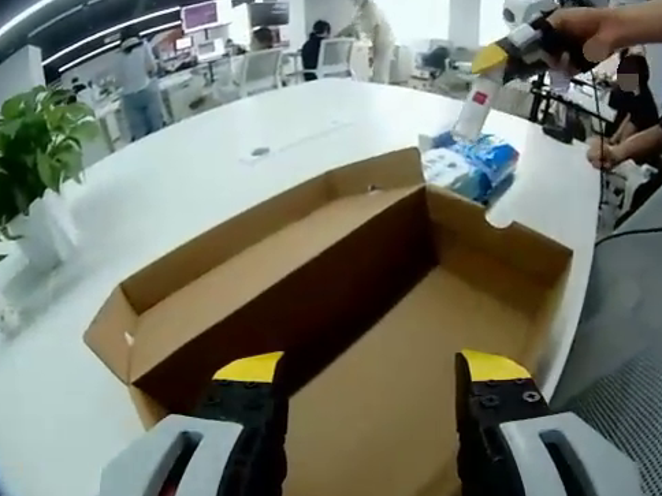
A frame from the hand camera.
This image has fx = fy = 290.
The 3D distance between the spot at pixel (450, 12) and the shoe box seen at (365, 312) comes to 539.1 centimeters.
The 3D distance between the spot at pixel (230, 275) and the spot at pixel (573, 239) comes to 42.8 centimeters.
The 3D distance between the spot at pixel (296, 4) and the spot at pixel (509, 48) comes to 662.5 centimeters.
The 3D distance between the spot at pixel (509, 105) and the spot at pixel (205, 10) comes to 337.1 centimeters.
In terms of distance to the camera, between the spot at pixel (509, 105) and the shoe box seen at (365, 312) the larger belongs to the spot at pixel (509, 105).
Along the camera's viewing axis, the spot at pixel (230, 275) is 24.6 centimeters out.
